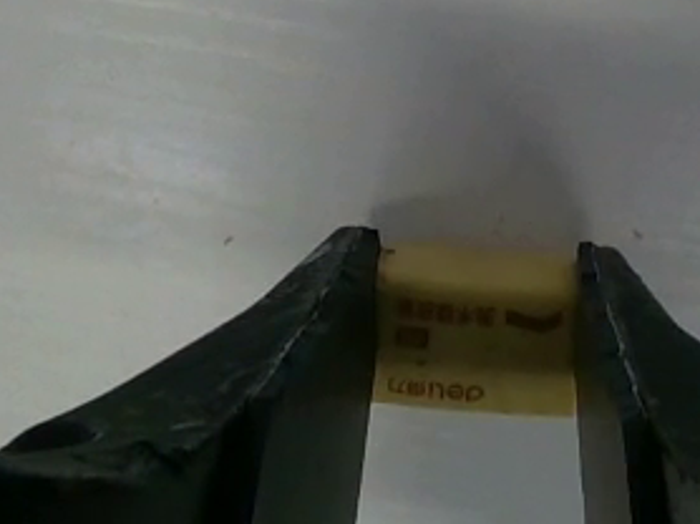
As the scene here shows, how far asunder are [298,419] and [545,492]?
0.299 ft

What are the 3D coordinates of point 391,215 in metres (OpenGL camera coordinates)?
(0.007, 0.007, -0.157)

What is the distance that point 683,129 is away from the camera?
0.471ft

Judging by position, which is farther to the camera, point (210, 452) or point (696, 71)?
point (696, 71)

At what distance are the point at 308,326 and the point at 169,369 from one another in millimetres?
16

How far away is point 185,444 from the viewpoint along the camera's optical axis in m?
0.076

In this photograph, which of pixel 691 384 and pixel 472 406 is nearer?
pixel 691 384

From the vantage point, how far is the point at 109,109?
15.6 cm

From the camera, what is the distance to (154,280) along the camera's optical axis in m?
0.169

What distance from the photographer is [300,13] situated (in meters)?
0.145

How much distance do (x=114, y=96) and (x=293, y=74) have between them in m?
0.028

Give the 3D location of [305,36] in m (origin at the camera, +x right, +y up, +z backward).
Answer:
(-0.006, 0.033, -0.146)

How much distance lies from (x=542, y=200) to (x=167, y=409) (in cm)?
8.2

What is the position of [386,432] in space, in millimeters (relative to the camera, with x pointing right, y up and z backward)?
(7, -29, -176)

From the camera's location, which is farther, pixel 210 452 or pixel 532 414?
pixel 532 414

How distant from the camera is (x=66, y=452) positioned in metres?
0.074

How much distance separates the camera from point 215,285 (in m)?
0.168

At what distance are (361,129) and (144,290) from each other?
0.046 m

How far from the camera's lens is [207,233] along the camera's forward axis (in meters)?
0.164

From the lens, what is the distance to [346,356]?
12.4cm

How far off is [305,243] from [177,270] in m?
0.022
